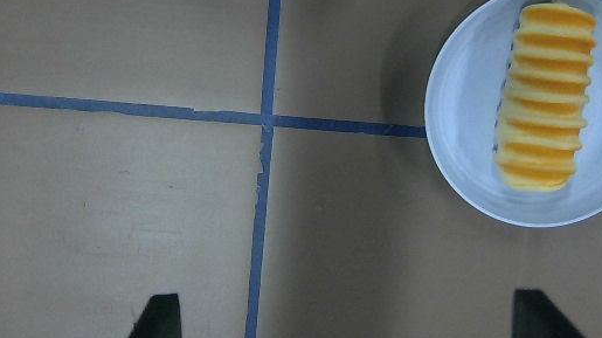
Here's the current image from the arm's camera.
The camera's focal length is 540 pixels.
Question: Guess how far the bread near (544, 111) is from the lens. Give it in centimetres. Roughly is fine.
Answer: Approximately 42 cm

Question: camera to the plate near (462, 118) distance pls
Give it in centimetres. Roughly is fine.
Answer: Approximately 47 cm

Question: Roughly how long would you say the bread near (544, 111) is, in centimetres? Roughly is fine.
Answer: Approximately 15 cm

